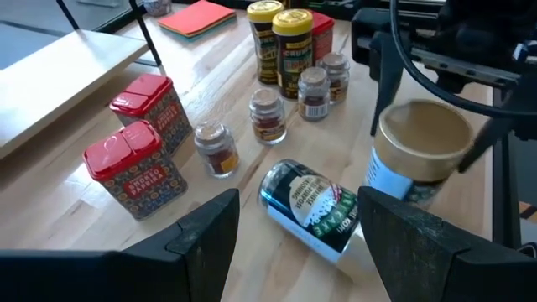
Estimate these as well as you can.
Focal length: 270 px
Please determine the vector pointing from the gripper's fingertips to the tan-lidded seasoning jar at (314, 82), with components in centimeters along the camera axes (x right, y up, z forward).
=> (4.1, 10.1, 20.7)
Give three numbers, x, y, z, in centimeters: the position of the lid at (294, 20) relative to the camera, with axes x right, y up, z forward.
=> (2.7, 15.4, 31.4)
